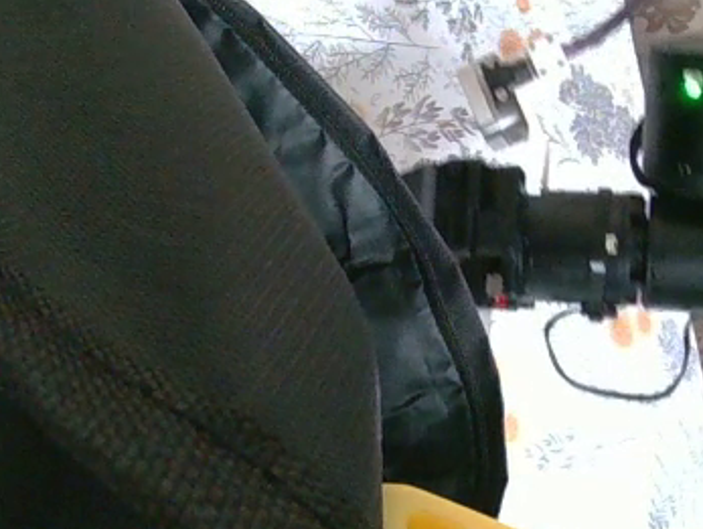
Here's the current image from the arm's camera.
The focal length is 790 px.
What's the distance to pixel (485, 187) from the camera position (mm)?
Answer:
roughly 357mm
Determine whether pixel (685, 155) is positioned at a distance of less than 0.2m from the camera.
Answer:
nope
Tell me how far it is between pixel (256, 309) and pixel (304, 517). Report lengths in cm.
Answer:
roughly 2.0cm
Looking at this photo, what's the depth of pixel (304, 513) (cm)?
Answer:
roughly 6.3cm
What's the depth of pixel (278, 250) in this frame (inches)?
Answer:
roughly 3.2in
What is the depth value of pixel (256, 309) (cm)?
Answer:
roughly 7.4cm
